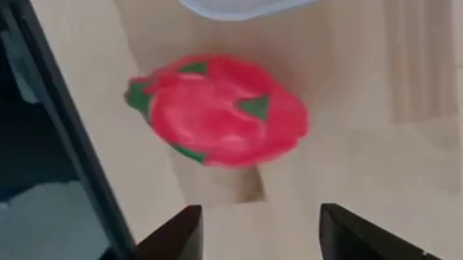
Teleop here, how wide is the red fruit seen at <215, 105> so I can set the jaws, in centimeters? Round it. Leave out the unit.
6
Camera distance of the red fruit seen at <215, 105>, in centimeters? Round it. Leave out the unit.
15
